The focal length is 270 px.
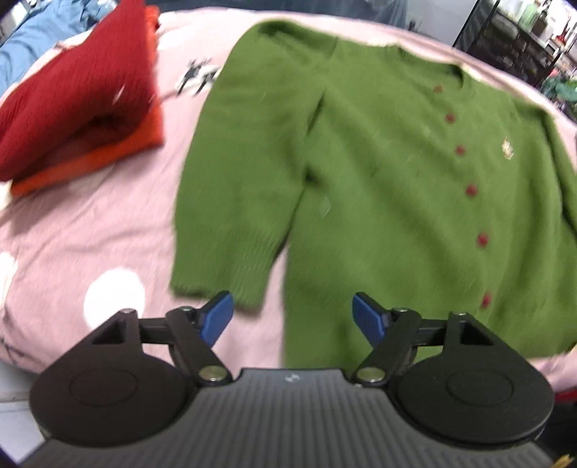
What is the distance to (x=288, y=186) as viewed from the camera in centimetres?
24.3

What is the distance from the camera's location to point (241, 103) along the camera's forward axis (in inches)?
11.13

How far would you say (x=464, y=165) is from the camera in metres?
0.297

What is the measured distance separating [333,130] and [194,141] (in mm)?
154

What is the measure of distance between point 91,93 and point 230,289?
221mm

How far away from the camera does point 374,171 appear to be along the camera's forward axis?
0.273 meters

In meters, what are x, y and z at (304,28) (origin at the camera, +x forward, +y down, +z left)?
(0.341, -0.334, -0.027)

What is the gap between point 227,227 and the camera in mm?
240

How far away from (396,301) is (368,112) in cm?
24.0

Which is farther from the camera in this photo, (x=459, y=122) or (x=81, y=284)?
(x=459, y=122)

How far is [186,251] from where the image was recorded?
22.9 cm

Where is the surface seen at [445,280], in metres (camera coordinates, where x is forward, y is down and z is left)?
(0.229, 0.045, -0.154)

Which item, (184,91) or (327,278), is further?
(184,91)

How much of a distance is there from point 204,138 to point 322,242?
0.561ft

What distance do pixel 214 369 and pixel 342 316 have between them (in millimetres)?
163

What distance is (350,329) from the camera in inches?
8.12

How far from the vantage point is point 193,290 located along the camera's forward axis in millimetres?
219

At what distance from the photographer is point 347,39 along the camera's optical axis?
1.220 ft

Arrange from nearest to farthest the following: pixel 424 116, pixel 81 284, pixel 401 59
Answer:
1. pixel 81 284
2. pixel 424 116
3. pixel 401 59

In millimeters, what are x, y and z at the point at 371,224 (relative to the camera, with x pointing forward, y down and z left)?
(252, -10, -81)

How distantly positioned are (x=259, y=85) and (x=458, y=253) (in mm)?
292

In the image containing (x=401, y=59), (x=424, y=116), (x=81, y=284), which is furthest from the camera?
(x=401, y=59)

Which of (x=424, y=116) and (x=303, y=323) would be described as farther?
(x=424, y=116)
